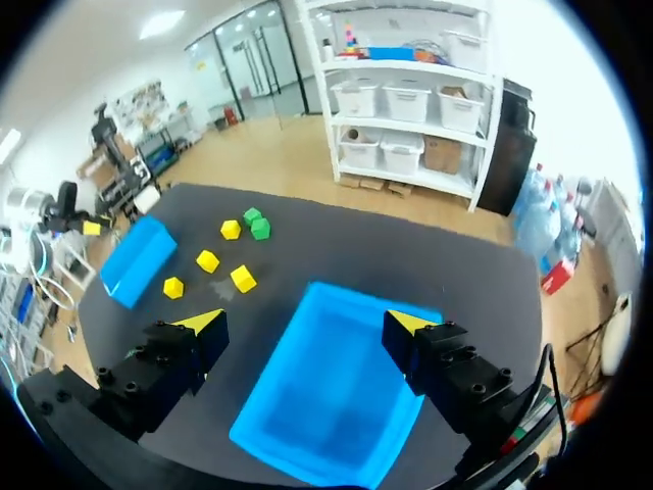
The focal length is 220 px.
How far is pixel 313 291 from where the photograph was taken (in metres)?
0.26

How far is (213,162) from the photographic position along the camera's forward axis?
2.55 metres

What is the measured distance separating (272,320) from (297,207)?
257 mm

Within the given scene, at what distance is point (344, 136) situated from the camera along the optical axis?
139.4 centimetres

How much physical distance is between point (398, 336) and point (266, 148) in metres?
2.67

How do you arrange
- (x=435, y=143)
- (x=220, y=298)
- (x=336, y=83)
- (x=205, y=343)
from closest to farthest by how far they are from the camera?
(x=205, y=343) → (x=220, y=298) → (x=435, y=143) → (x=336, y=83)

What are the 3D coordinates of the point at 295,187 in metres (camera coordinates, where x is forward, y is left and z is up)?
(1.776, 0.153, 0.427)

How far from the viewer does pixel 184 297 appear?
37.4 cm

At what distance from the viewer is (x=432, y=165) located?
1319 mm

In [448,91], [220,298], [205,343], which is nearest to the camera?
[205,343]

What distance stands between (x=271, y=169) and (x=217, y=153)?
1317 mm

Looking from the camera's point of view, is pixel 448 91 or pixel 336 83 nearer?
pixel 448 91

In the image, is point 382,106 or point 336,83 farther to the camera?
point 336,83

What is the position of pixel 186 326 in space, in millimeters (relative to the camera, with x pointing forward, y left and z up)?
(75, 54, -38)

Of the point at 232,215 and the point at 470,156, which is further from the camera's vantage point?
the point at 470,156

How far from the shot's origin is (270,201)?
51.7cm

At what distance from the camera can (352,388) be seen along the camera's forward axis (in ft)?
0.75

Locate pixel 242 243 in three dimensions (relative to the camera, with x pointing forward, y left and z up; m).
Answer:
(0.444, 0.152, -0.011)

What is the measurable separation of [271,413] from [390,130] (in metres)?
1.68

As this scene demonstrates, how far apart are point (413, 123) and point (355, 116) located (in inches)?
15.00

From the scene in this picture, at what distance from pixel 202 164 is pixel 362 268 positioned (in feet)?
9.81

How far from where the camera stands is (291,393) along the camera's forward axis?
235 mm

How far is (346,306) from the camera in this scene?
26.0cm
